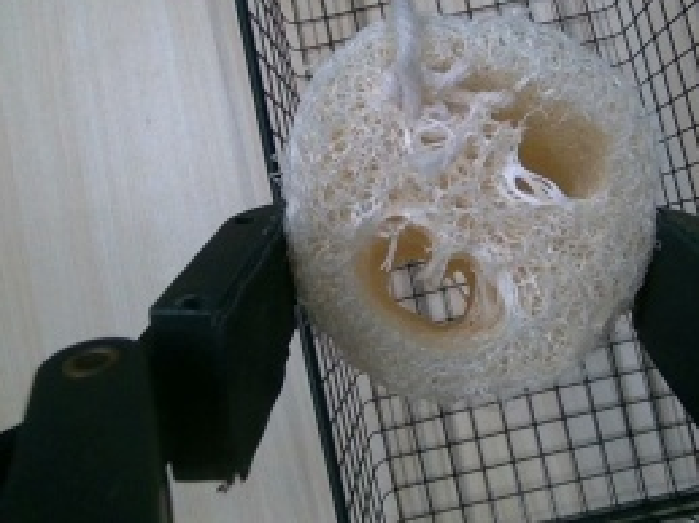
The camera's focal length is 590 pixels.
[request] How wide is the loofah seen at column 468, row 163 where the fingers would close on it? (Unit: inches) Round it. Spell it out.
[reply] two inches
